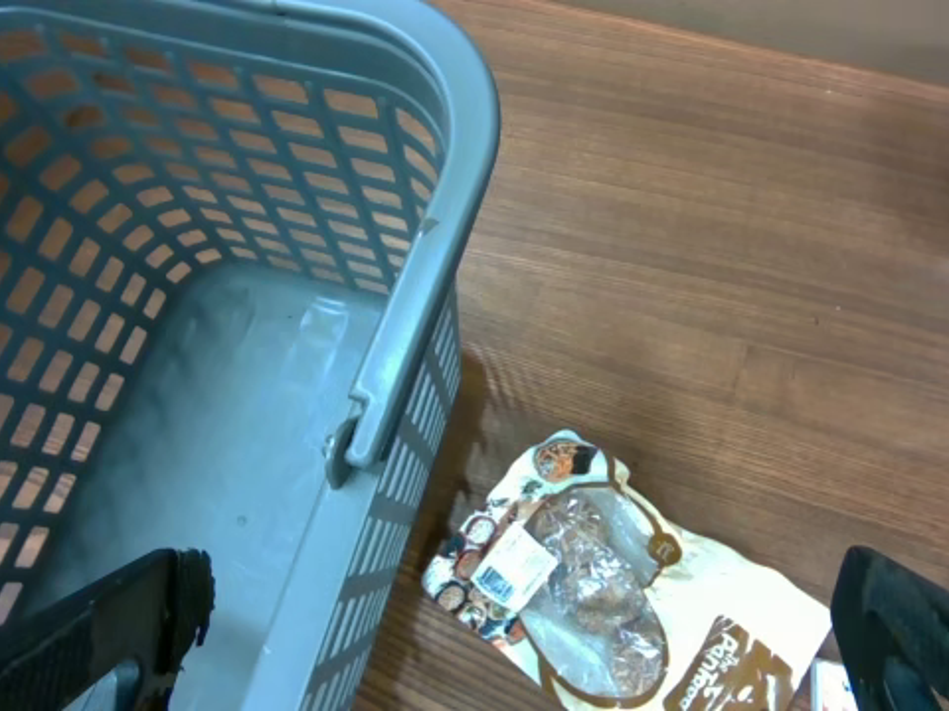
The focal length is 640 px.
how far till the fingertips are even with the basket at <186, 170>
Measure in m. 0.329
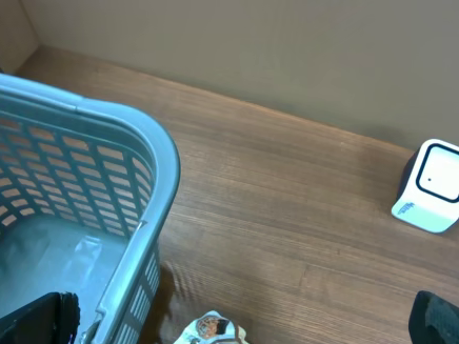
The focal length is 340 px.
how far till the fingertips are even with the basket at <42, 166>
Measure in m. 0.281
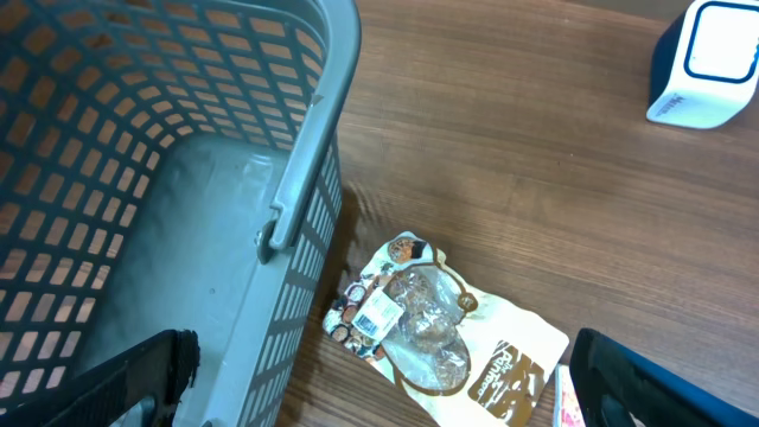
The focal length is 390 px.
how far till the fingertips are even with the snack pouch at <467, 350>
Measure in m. 0.227
